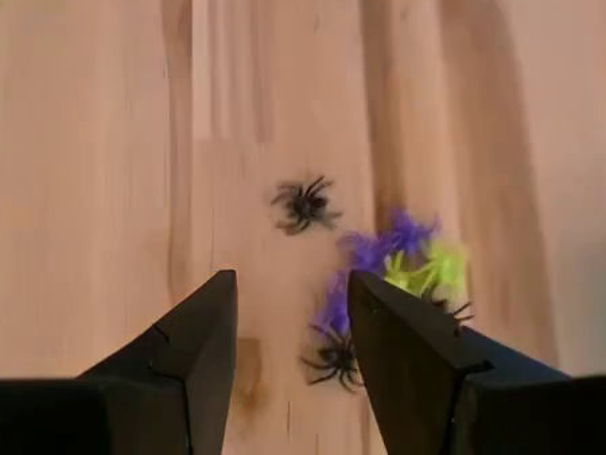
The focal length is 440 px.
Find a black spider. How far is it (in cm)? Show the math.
Pixel: (307, 203)
Opposite edges: (301, 183), (309, 225)
Apparent size = sqrt((309 - 301)**2 + (225 - 183)**2) = 43 px
Actual size ~ 2.1 cm
Distance = focal length * actual size / apparent size = 440 * 2.1 / 43 = 21.5 cm
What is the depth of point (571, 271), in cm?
22.0
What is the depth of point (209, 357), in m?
0.07
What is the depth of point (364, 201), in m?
0.21
